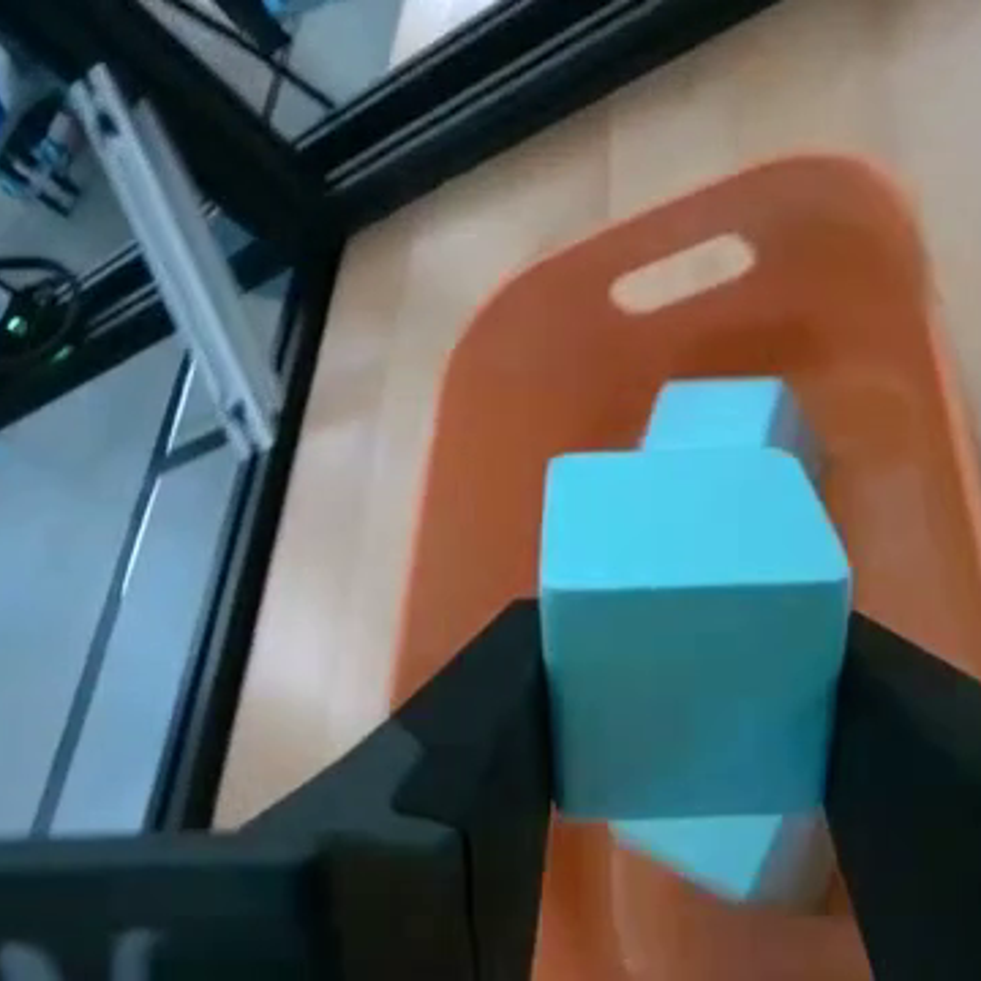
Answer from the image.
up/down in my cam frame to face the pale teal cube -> up
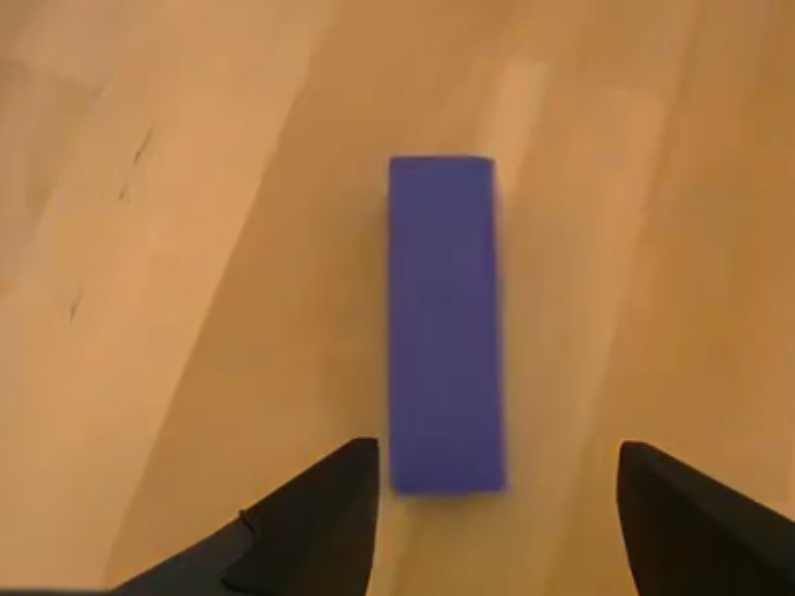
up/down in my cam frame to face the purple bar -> up
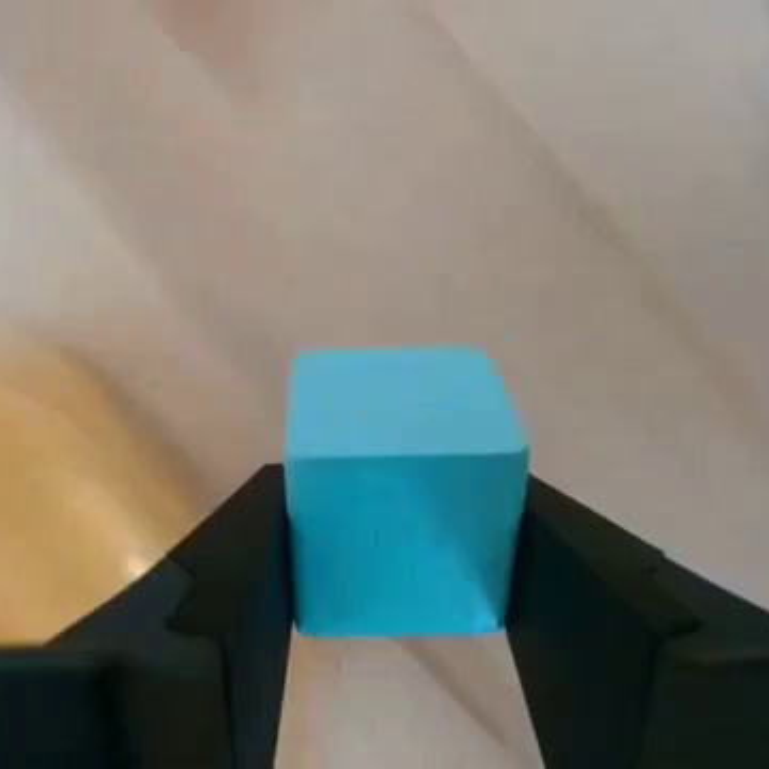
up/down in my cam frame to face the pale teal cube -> up
